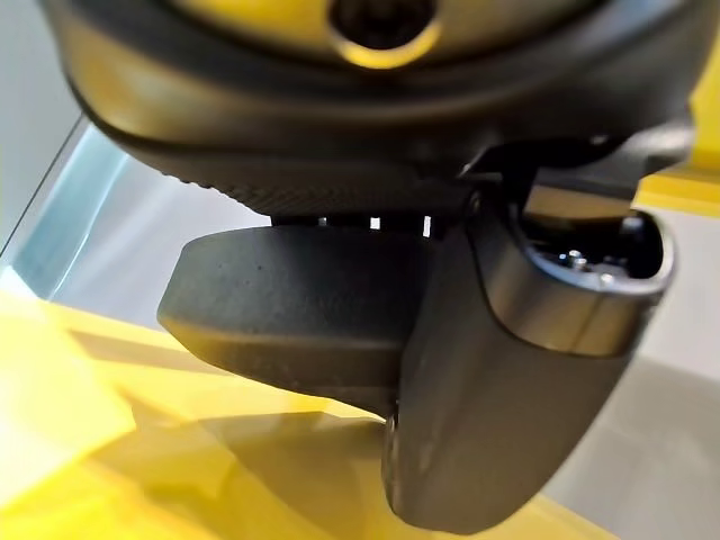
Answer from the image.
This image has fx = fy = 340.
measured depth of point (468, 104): 48 mm
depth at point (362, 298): 81 mm
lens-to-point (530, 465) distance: 73 mm
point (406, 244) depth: 80 mm
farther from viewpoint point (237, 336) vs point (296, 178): point (237, 336)
